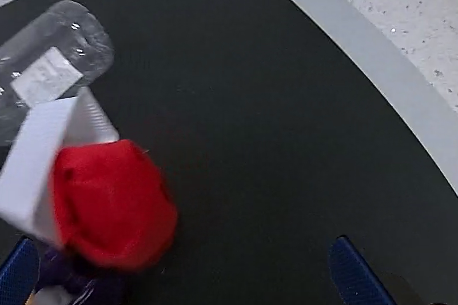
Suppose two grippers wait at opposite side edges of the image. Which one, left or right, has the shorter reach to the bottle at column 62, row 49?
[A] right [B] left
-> B
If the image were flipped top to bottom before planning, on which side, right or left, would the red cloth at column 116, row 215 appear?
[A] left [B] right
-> A
